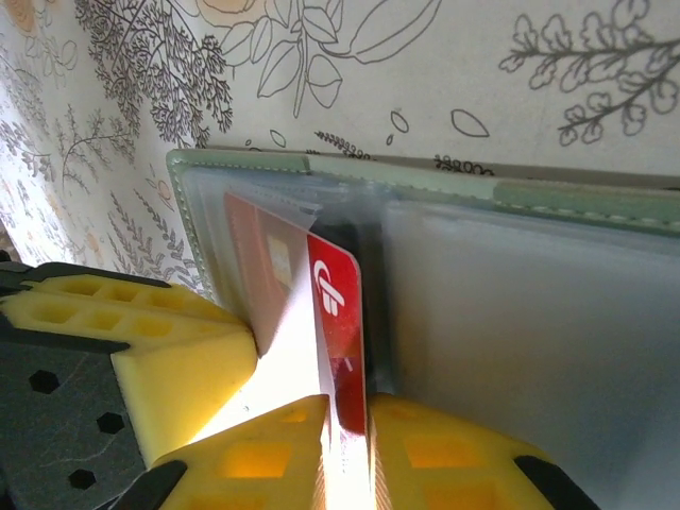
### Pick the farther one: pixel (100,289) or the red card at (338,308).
pixel (100,289)

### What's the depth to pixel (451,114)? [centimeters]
~6.7 centimeters

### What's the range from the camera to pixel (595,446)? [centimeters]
~7.0 centimeters

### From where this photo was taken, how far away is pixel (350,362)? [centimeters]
~9.0 centimeters

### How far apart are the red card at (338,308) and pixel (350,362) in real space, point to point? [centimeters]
~1.3 centimeters

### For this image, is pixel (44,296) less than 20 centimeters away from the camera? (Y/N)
Y

